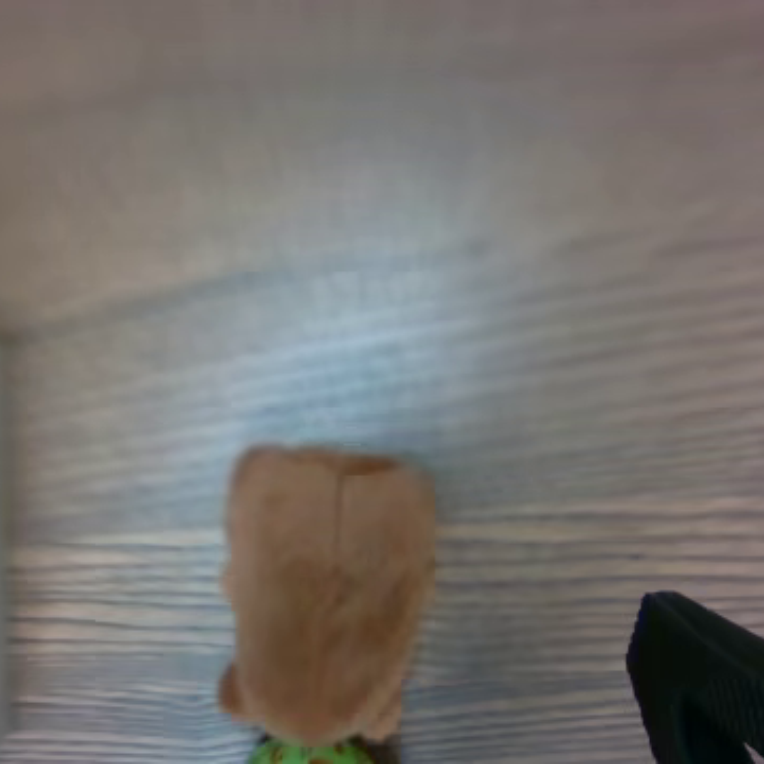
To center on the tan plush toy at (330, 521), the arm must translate right.
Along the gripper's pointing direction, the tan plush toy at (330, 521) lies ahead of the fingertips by 119 mm.
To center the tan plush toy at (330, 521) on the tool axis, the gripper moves 12 mm right and 68 mm down.
